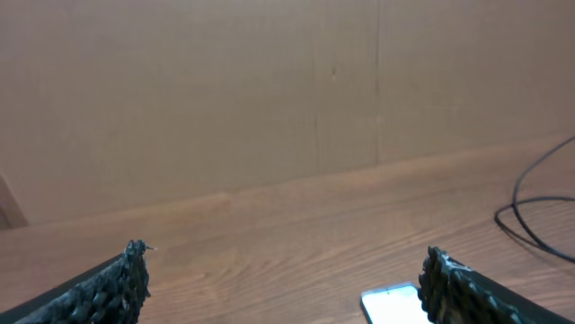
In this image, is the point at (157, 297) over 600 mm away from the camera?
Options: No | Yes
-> No
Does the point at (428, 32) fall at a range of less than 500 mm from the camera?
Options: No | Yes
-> No
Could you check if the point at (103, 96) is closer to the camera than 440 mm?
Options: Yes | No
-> No
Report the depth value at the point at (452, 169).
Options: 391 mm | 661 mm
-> 661 mm
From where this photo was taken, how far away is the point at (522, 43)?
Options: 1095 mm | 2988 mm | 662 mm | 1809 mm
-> 662 mm
